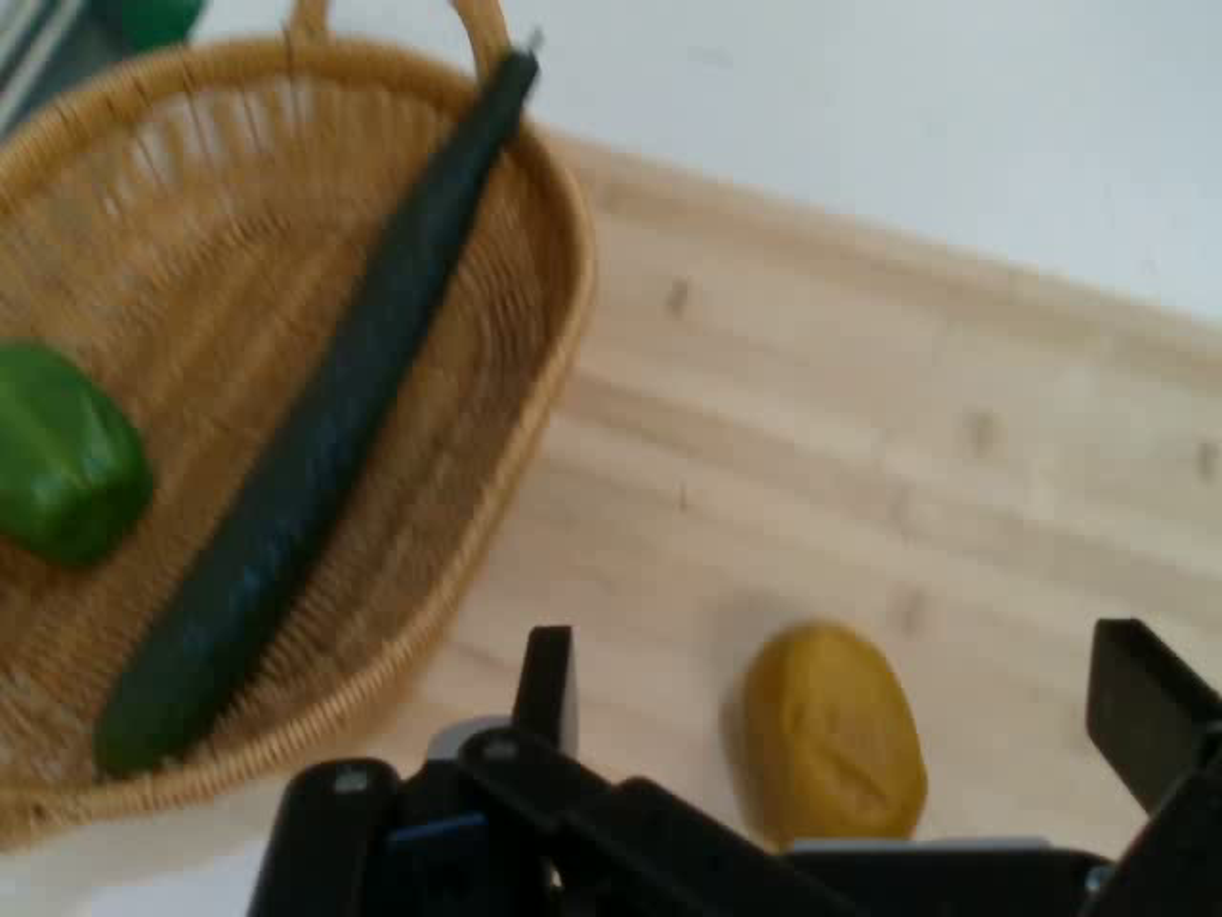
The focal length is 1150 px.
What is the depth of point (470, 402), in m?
0.51
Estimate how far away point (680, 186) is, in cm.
59.0
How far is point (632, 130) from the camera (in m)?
0.61
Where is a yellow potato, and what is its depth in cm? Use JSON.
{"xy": [833, 746], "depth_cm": 38.8}
